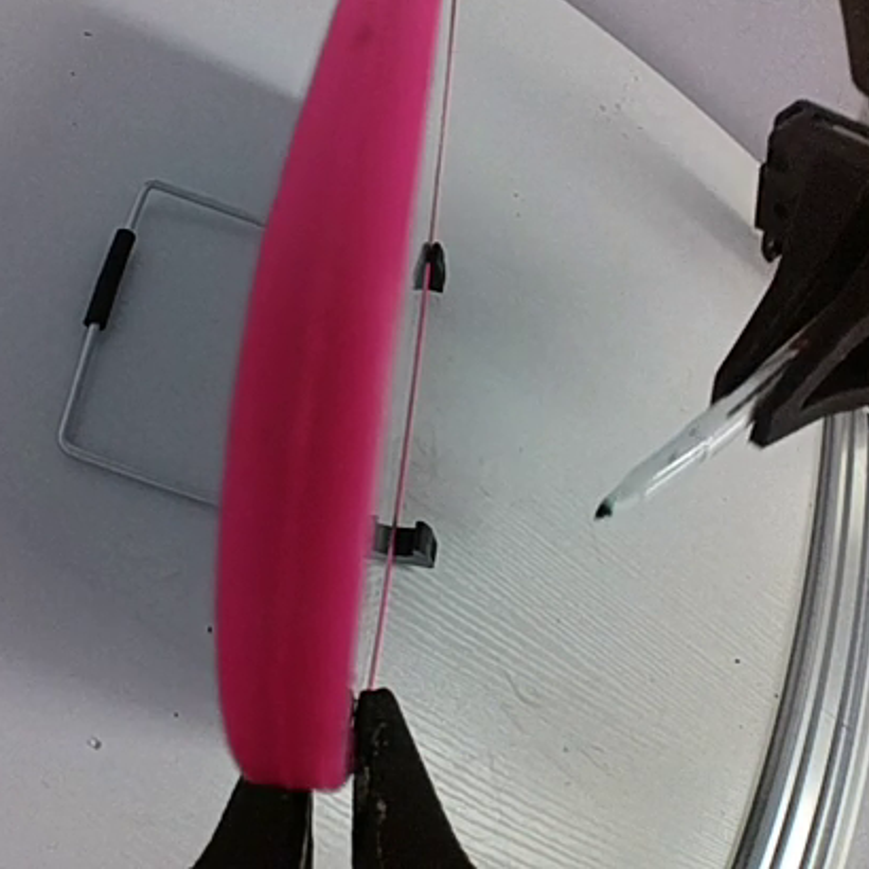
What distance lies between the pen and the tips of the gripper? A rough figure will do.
0.12 metres
